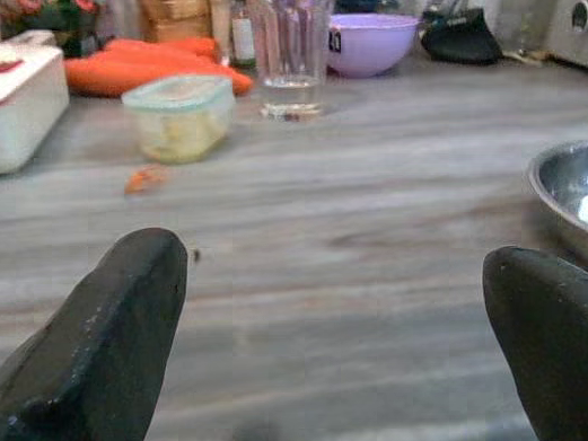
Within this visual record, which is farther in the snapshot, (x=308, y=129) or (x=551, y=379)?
(x=308, y=129)

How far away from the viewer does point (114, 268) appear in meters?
0.08

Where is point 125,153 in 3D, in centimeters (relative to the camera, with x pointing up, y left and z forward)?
(5.1, 12.9, 35.4)

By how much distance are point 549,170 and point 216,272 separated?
185 mm

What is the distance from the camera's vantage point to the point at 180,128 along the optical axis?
0.32m

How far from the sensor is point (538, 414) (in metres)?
0.08

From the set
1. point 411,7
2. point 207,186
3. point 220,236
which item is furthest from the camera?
point 411,7

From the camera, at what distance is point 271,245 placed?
238mm

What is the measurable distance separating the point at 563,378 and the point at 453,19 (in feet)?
2.13

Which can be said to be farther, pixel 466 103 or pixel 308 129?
pixel 466 103

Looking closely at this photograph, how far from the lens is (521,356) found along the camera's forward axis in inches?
3.33

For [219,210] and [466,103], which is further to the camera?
[466,103]

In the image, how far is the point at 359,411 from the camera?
0.487 ft

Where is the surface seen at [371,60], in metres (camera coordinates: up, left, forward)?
(0.190, -0.092, 0.542)

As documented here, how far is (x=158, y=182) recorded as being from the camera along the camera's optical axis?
0.31 metres

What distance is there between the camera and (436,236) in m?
0.24

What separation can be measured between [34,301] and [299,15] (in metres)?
0.30

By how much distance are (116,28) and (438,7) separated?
450 mm

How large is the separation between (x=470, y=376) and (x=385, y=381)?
0.03 meters

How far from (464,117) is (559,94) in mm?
150

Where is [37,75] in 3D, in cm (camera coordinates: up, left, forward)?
(11.2, 19.7, 35.8)

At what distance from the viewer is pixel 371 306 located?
0.635 ft

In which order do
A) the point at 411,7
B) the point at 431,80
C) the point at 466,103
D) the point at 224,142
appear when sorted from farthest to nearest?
the point at 411,7
the point at 431,80
the point at 466,103
the point at 224,142
